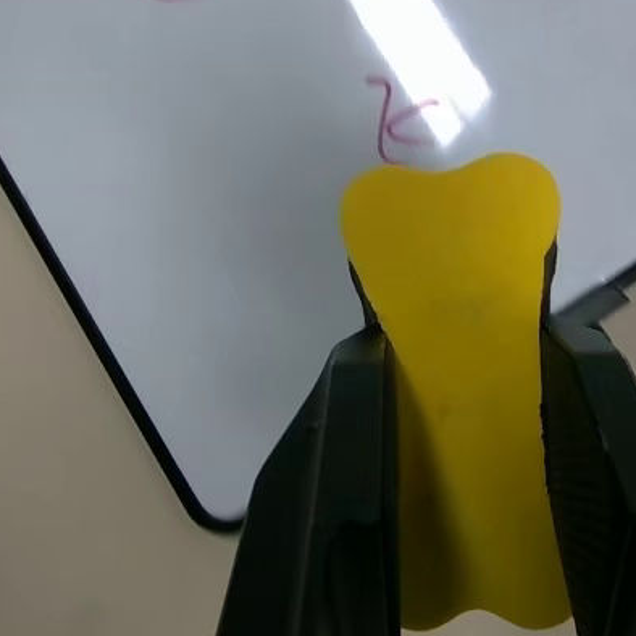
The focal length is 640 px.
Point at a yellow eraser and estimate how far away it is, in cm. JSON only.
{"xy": [464, 384], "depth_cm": 8.7}
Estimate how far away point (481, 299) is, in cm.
9.1
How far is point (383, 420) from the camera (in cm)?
7.2
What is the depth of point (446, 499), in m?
0.083
